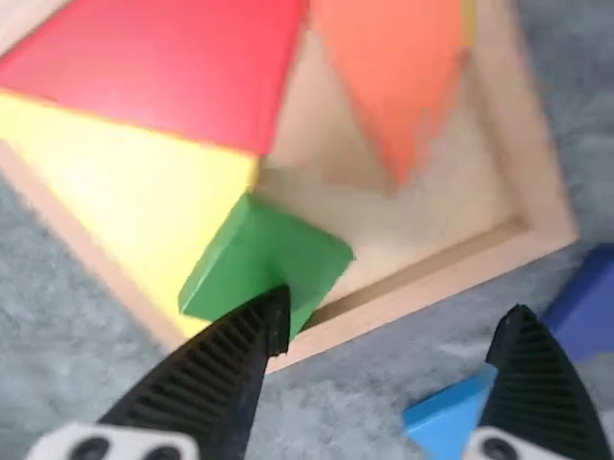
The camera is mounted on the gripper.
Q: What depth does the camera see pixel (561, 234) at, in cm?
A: 11.2 cm
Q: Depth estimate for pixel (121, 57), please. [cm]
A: 9.7 cm
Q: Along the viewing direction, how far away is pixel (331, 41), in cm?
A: 9.4 cm
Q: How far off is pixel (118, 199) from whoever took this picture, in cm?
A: 11.5 cm
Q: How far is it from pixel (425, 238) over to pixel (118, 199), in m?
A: 0.083 m
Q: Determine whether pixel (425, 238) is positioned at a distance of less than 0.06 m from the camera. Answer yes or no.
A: no
